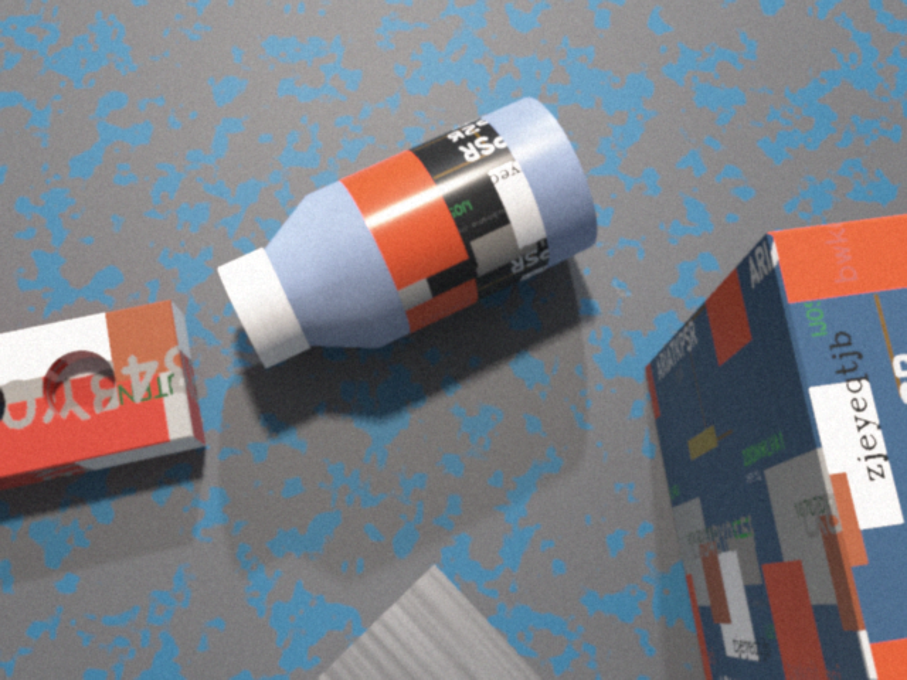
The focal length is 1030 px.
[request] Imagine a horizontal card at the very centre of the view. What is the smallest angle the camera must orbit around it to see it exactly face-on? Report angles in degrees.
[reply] 15
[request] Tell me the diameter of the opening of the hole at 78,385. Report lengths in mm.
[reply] 20
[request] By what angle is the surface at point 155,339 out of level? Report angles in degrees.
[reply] 0
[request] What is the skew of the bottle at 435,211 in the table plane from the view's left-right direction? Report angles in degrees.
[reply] 27
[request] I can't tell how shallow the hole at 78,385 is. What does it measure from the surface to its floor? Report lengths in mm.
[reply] 8
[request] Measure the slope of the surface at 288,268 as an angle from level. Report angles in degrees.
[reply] 28
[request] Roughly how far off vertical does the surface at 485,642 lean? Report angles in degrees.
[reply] 90
